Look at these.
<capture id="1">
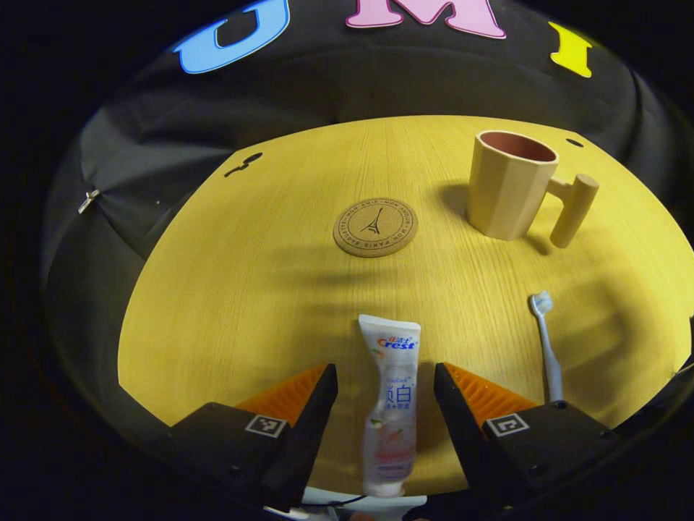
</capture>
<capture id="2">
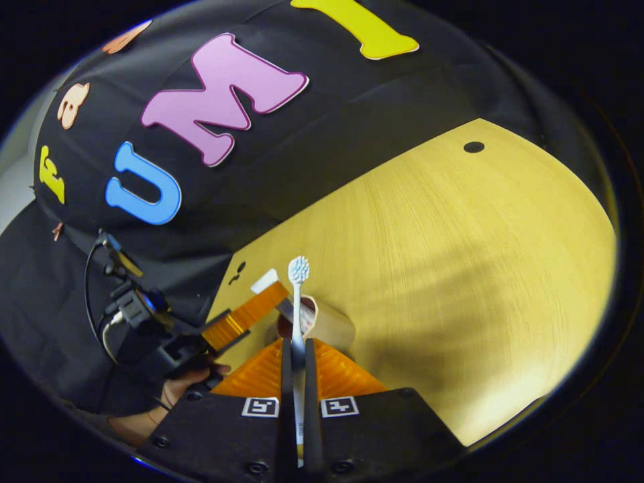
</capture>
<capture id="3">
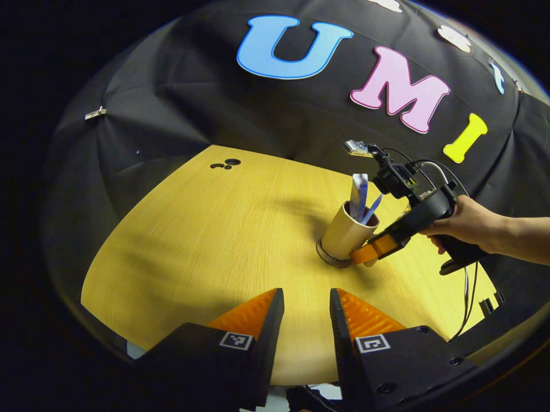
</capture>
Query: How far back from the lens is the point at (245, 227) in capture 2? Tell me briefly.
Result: Maybe 74.0 cm.
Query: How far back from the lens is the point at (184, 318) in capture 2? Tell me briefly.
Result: Roughly 93.1 cm from the viewpoint.
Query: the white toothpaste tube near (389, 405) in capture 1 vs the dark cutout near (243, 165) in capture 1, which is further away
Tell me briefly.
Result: That's the dark cutout.
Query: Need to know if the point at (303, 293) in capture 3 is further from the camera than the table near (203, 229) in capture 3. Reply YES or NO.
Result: NO
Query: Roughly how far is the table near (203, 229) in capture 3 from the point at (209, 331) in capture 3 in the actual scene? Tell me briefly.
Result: The distance is about 27.0 cm.
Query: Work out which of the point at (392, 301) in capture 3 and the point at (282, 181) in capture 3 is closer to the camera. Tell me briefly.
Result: I'd say the point at (392, 301) in capture 3.
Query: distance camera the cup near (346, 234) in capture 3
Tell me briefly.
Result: Looks like 27.7 cm.
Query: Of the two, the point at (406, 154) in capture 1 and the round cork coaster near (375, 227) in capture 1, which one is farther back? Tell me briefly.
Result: The more distant is the point at (406, 154) in capture 1.
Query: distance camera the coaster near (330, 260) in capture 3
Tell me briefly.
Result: About 30.7 cm.
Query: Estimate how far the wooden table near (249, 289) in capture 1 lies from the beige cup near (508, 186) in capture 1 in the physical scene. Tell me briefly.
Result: Roughly 26.2 cm in a straight line.
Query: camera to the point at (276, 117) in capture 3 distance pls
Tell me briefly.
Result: The point at (276, 117) in capture 3 sits about 56.3 cm away.
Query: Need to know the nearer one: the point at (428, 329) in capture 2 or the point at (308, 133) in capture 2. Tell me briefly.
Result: That would be the point at (428, 329) in capture 2.
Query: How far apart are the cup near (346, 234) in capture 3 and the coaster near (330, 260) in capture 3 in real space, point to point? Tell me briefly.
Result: Roughly 6.8 cm.
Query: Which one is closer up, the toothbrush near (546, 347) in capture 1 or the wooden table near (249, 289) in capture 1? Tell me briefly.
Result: The toothbrush is closer.
